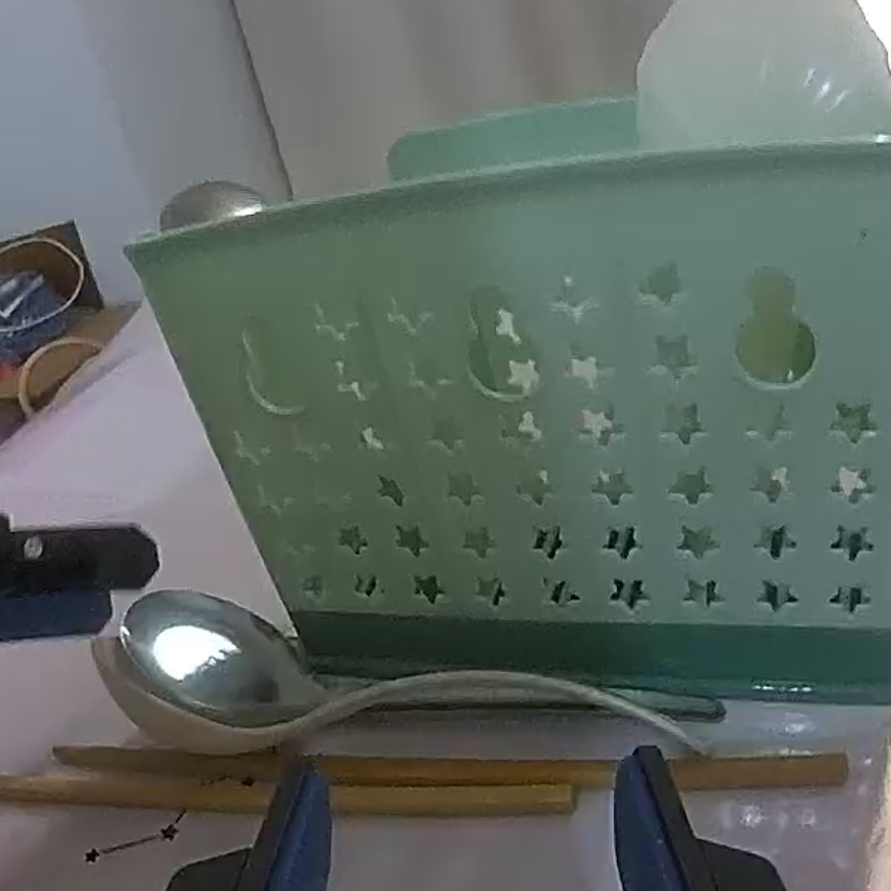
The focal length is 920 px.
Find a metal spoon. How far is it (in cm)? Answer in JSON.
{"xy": [216, 672], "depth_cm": 25.4}
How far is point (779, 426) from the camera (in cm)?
18.4
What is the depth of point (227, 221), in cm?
19.0
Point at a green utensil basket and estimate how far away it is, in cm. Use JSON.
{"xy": [566, 411], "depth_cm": 19.7}
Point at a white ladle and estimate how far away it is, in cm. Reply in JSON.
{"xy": [760, 54], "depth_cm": 17.0}
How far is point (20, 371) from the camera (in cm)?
108.3
